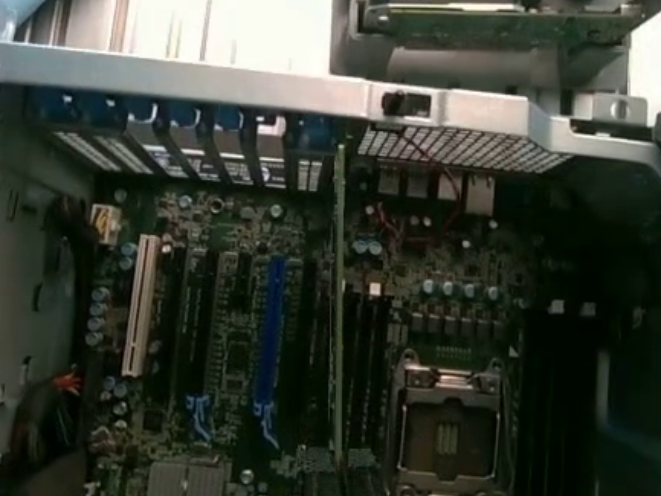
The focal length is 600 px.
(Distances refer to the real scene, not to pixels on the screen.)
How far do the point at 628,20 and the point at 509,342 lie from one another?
20.4 cm

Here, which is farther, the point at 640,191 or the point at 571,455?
the point at 571,455

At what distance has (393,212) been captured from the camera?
15.36 inches

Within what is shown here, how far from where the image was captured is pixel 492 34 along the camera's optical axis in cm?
36.6

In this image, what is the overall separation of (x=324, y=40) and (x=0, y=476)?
326 millimetres

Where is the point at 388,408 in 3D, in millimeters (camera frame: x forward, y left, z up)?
(378, -36, -100)

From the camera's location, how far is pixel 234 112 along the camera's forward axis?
272 mm

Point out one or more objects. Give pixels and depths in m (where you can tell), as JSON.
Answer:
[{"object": "ram", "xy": [341, 321]}, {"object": "processor socket", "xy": [449, 435], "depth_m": 0.378}]

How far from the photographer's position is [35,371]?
32.2cm

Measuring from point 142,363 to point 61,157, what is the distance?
13.4cm

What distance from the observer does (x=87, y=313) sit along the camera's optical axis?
37.0cm

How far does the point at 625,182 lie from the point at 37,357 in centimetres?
32.2

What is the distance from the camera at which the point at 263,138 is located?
28.7cm

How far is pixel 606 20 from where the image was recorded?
34.9 centimetres

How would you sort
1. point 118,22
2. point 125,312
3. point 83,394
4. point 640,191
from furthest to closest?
1. point 118,22
2. point 125,312
3. point 83,394
4. point 640,191

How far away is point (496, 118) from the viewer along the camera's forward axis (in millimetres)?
246

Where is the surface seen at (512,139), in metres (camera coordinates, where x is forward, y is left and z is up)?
(0.302, -0.091, 0.054)

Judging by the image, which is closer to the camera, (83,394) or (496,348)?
(83,394)
